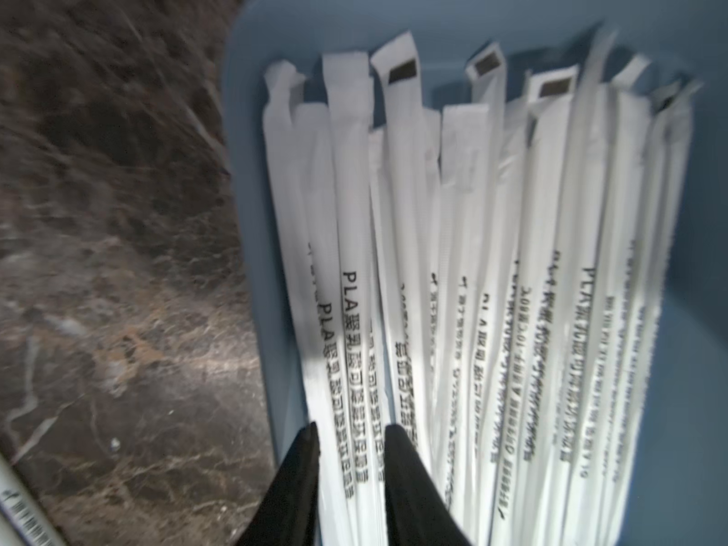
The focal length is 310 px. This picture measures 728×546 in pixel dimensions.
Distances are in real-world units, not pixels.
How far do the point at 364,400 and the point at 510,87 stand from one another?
11.7 cm

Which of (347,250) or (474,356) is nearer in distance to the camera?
(347,250)

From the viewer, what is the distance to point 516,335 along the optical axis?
12.8 cm

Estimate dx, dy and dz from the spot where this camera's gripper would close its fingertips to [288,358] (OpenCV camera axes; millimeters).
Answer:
(-22, -19, 14)

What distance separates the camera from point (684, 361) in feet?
0.443

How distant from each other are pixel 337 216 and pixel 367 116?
0.102 ft

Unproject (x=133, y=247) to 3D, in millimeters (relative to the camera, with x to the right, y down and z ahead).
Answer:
(-88, -9, 111)

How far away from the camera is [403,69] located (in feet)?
0.315

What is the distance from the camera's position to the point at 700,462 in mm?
137

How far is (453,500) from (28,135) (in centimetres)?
21.6

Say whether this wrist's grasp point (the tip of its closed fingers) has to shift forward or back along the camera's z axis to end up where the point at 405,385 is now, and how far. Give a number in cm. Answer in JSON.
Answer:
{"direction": "forward", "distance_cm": 3.0}

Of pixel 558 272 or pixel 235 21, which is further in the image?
pixel 558 272

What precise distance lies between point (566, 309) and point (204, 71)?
6.30 inches

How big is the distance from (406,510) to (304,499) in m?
0.022

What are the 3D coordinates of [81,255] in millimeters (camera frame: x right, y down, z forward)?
(-106, -6, 108)

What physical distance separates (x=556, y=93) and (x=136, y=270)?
0.161 metres

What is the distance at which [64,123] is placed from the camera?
0.098m

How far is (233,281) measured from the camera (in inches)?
4.73

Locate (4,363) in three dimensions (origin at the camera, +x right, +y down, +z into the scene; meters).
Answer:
(-0.141, 0.033, 0.112)

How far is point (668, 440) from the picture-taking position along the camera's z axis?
5.70 inches

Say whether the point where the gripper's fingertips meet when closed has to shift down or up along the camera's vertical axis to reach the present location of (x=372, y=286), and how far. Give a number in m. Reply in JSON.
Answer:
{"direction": "up", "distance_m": 0.043}

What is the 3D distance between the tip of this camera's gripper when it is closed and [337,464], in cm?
3.9

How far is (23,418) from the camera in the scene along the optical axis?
11.8cm

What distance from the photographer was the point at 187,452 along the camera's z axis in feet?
0.441

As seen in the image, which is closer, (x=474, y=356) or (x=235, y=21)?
(x=235, y=21)
